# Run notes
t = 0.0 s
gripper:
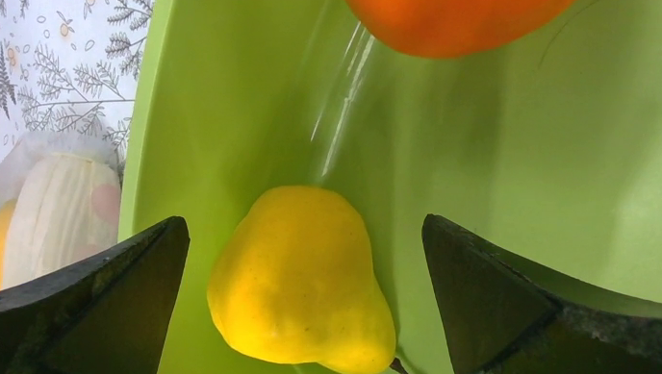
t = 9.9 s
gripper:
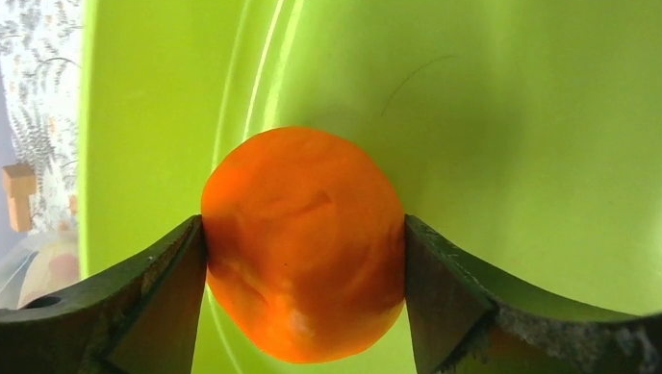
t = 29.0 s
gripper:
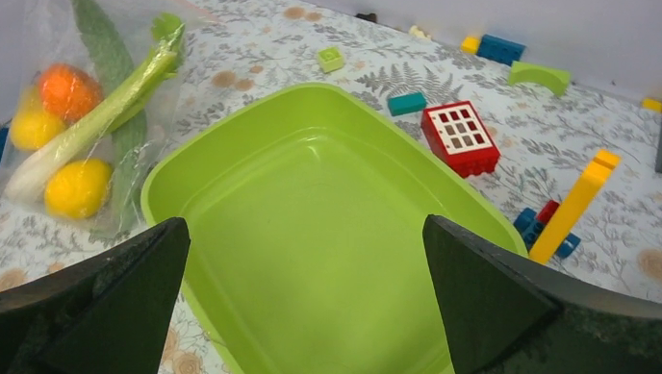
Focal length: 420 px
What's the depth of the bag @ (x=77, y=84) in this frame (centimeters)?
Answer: 49.0 centimeters
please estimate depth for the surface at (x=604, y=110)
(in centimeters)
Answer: 57.8 centimeters
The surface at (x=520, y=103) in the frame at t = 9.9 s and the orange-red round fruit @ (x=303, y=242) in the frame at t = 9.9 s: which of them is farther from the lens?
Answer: The surface at (x=520, y=103) in the frame at t = 9.9 s
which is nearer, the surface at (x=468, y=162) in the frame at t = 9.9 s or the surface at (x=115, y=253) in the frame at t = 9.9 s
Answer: The surface at (x=468, y=162) in the frame at t = 9.9 s
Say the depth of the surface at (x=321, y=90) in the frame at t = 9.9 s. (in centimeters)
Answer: 18.8 centimeters
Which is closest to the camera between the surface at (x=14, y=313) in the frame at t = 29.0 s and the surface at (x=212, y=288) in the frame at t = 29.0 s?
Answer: The surface at (x=14, y=313) in the frame at t = 29.0 s
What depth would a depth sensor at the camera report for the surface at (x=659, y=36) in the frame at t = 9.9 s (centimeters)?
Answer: 11.9 centimeters
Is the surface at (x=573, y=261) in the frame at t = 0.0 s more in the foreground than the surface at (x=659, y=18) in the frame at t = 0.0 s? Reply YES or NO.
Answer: NO
